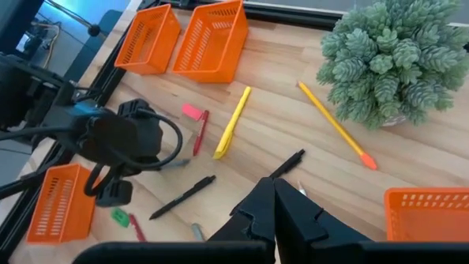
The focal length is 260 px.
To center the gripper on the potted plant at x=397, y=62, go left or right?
I'm going with right.

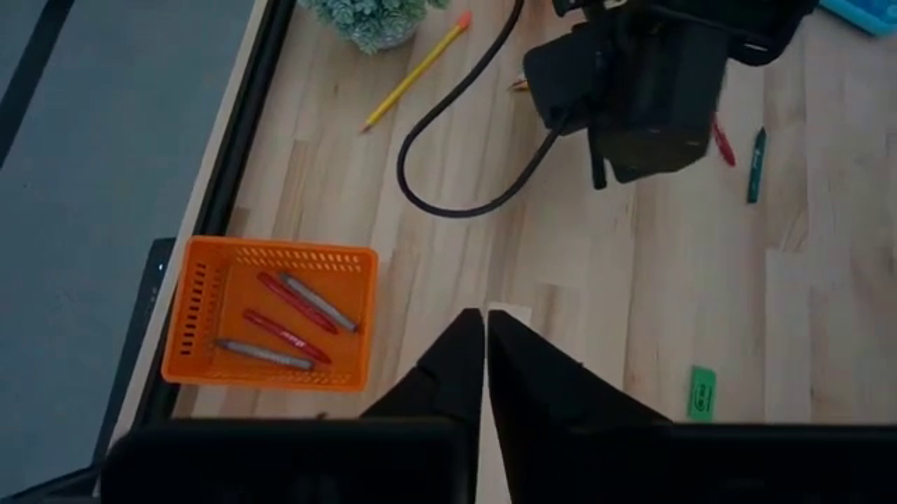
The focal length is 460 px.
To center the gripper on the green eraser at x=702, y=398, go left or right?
I'm going with right.

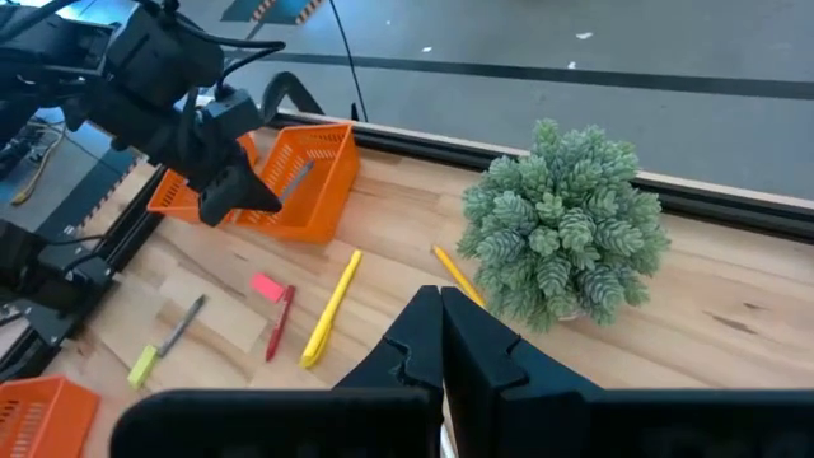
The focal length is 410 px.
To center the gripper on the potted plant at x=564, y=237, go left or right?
I'm going with right.

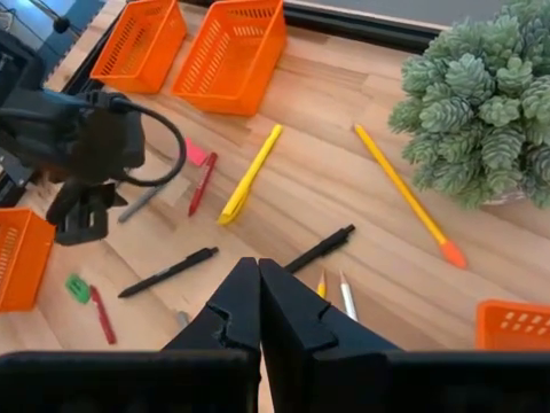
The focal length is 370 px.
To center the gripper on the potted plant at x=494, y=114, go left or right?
I'm going with right.

